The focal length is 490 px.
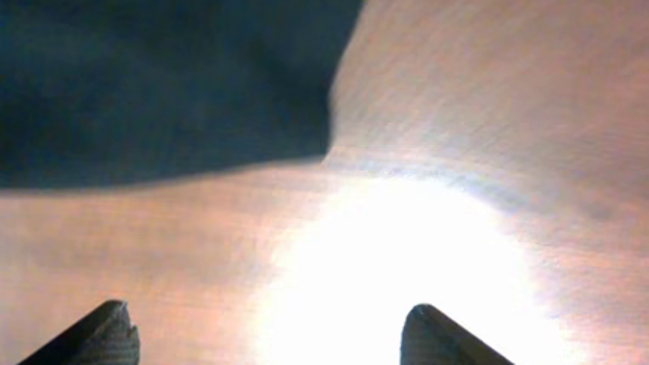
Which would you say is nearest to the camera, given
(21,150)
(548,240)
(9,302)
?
(21,150)

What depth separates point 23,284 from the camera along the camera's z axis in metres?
0.236

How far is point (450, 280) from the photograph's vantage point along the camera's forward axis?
0.900 feet

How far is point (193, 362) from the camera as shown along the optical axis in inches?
10.49

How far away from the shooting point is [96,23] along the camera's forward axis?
200 millimetres

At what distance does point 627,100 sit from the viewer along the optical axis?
10.07 inches

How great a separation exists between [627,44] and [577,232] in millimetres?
99

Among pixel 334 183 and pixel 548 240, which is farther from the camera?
pixel 548 240

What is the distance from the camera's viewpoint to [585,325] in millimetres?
298

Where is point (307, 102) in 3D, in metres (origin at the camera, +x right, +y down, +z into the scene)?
(-0.009, -0.038, 0.229)

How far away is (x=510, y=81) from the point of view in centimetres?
24.2

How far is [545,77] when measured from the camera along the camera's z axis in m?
0.244

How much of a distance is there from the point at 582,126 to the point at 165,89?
0.206 meters

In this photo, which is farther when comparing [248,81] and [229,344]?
[229,344]

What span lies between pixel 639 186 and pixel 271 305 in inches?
7.99

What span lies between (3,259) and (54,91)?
92 mm

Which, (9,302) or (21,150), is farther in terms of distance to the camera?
(9,302)

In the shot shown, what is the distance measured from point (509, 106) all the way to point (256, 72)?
0.125 metres

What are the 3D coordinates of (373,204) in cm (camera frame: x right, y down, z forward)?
(2.4, 1.1, 25.2)

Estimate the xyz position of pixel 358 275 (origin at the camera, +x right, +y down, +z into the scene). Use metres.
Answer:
(0.017, 0.049, 0.264)

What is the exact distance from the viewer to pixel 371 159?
0.800 feet

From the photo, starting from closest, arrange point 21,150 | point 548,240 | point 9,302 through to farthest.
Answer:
1. point 21,150
2. point 9,302
3. point 548,240

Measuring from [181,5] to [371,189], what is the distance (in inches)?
4.98
